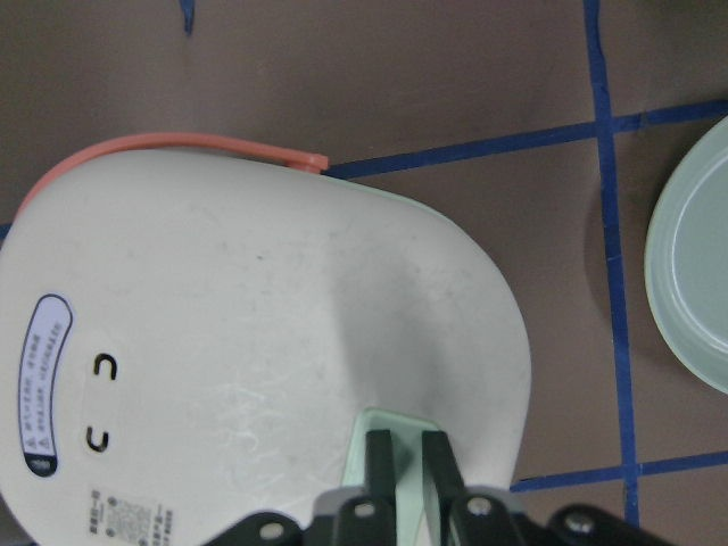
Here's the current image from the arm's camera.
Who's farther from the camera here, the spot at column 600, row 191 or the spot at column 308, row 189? My answer is the spot at column 600, row 191.
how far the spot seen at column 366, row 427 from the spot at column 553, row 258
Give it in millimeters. Roughly 226 millimeters in a straight line.
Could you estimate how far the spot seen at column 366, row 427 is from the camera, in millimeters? 166 millimeters.
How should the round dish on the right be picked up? Grip it gently by its rim and keep it level while lifting.
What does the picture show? A black gripper is at a pale green tab on a large white rounded object with a reddish handle, on a brown surface marked with blue tape, with a pale green round dish to the right.
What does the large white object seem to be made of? It seems to be made of smooth, hard plastic.
